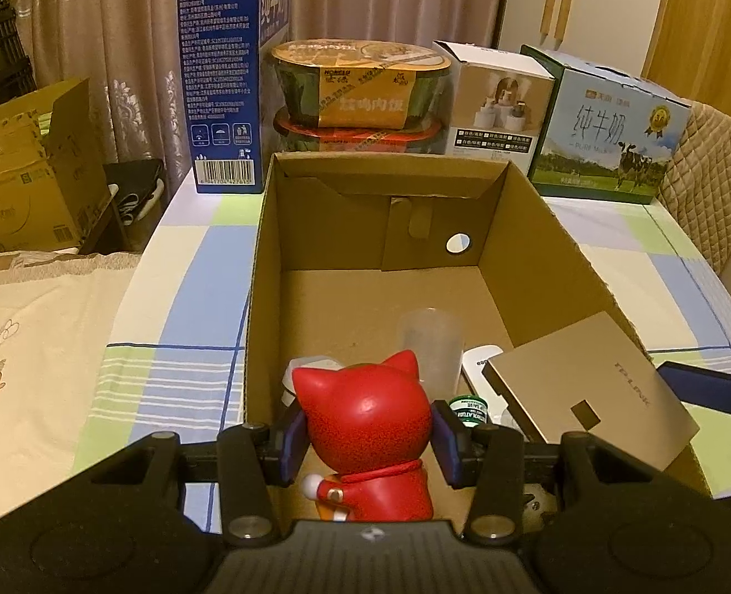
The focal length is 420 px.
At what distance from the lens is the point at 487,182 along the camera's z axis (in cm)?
35.1

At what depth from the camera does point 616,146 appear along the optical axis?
0.505 metres

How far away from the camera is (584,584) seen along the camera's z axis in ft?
0.135

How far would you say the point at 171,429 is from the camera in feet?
0.920

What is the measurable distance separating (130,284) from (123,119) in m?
1.353

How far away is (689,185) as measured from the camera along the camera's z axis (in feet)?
2.101

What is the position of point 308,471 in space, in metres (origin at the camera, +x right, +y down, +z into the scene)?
(-0.039, 0.119, 0.265)

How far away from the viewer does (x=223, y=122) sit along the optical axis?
429mm

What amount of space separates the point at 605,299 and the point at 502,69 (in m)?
0.339

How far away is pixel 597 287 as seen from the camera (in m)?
0.239

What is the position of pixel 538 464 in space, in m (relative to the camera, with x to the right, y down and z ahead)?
(0.044, 0.042, 0.093)

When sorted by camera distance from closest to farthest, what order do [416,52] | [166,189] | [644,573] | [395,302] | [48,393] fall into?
[644,573]
[395,302]
[416,52]
[48,393]
[166,189]

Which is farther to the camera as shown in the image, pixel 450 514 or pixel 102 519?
pixel 450 514

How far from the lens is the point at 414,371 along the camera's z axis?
155 mm

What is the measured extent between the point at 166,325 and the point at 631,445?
36.5 cm

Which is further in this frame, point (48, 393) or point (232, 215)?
point (48, 393)

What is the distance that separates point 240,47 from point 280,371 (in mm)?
333

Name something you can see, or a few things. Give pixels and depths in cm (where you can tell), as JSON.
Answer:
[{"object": "green-capped bottle", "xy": [468, 408]}, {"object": "clear plastic cup", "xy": [429, 345]}, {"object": "white product box", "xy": [495, 100], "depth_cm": 45.6}, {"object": "bed", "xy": [10, 345]}, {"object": "red cat figurine", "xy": [368, 422], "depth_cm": 12.7}, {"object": "green milk carton", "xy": [609, 127], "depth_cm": 48.0}]
